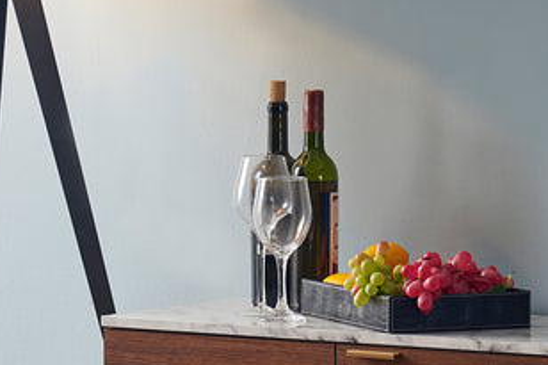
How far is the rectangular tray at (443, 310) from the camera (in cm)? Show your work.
Edge pixels: (300, 304), (531, 314)
True span: about 35.6 cm
Apparent span = sqrt((531 - 300)^2 + (314 - 304)^2) = 231 px
Focal length: about 3650 px
Distance from the camera = focal length * true span / apparent span = 3650 * 35.6 / 231 = 562.5 cm
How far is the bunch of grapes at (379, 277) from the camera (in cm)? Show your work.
Edge pixels: (343, 282), (404, 282)
True span: about 9.4 cm
Apparent span = 404 - 343 = 61 px
Distance from the camera = focal length * true span / apparent span = 3650 * 9.4 / 61 = 562.5 cm
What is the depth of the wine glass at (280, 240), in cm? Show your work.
Edge pixels: (281, 175), (281, 322)
True span: about 23.2 cm
Apparent span = 322 - 175 = 147 px
Distance from the camera = focal length * true span / apparent span = 3650 * 23.2 / 147 = 576.1 cm
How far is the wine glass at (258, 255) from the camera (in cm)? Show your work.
Edge pixels: (270, 153), (253, 307)
True span: about 24.8 cm
Apparent span = sqrt((270 - 253)^2 + (307 - 153)^2) = 155 px
Distance from the camera = focal length * true span / apparent span = 3650 * 24.8 / 155 = 584.0 cm
